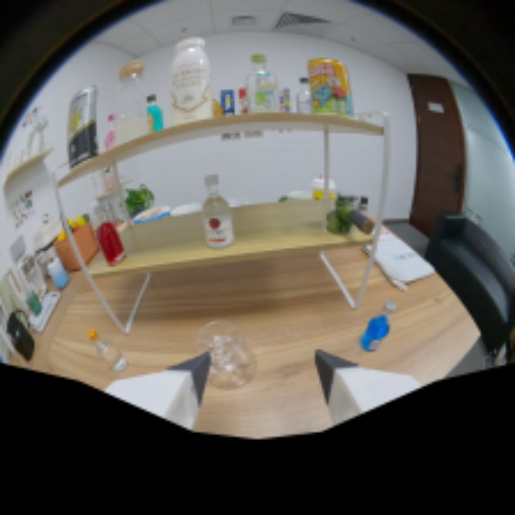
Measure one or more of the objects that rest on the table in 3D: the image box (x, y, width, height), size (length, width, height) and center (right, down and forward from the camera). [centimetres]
1. clear glass bowl: [195, 320, 63, 69]; [8.1, 7.0, 7.7]; [-4.4, 14.4, 26.1] cm
2. blue bottle: [361, 301, 34, 51]; [3.3, 3.1, 10.0]; [18.8, 11.3, 25.6] cm

